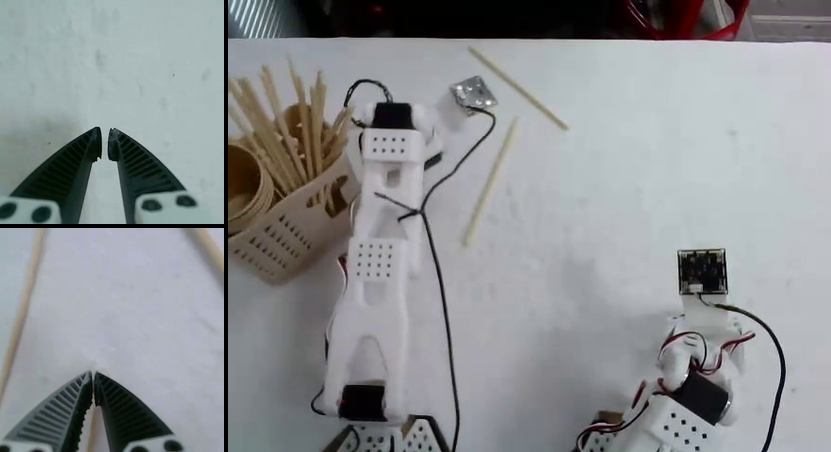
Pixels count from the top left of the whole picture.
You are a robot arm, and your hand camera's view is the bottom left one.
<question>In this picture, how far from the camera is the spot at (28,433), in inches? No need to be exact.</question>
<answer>about 3 inches</answer>
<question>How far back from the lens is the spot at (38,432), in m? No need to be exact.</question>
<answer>about 0.09 meters</answer>
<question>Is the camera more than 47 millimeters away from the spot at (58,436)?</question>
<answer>yes</answer>
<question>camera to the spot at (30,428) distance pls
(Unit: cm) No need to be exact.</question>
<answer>about 9 centimeters</answer>
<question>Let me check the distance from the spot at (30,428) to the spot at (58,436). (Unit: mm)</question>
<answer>about 12 millimeters</answer>
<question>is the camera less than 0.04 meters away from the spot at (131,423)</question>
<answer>no</answer>
